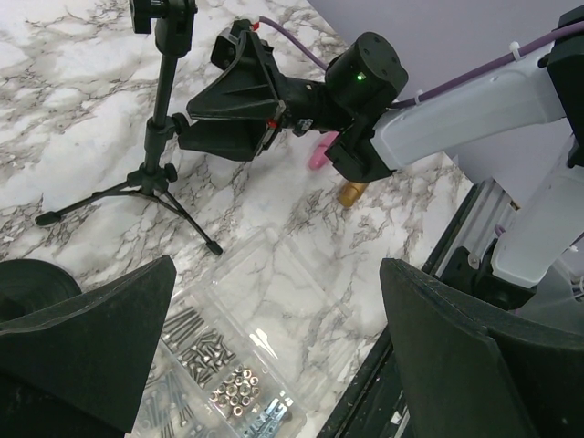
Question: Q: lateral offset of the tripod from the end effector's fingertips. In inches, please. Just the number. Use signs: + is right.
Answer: -2.4

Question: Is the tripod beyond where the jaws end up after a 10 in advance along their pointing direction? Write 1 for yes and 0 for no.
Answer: 0

